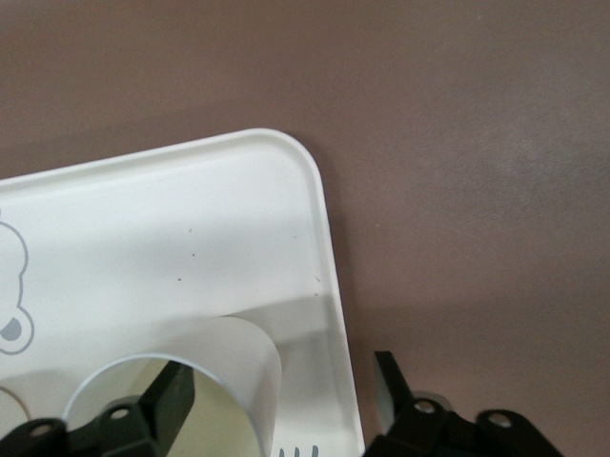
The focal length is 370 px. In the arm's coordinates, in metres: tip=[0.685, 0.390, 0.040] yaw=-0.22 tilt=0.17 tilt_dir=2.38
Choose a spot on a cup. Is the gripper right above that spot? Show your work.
Cup: at (224, 358)
Spot straight below the gripper: (297, 335)
Error right in the image ≈ -0.021 m
Error up in the image ≈ 0.008 m, after correcting for the viewing angle (in raw pixels, the point is below the landing spot)
Image right, in the arm's axes = (cos(yaw), sin(yaw)) = (cos(-0.22), sin(-0.22)) = (0.976, -0.218)
Image up, in the arm's axes = (-sin(yaw), cos(yaw)) = (0.218, 0.976)
Move = error right × image right + error up × image up = -0.021 × (0.976, -0.218) + 0.008 × (0.218, 0.976) = (-0.019, 0.012) m
New position = tip + move = (0.685, 0.390) + (-0.019, 0.012) = (0.666, 0.402) m
Length of the move = √((-0.019)² + 0.012²) = 0.022 m
Lined up (within 0.02 m)? 0.022 ≥ 0.02, so no
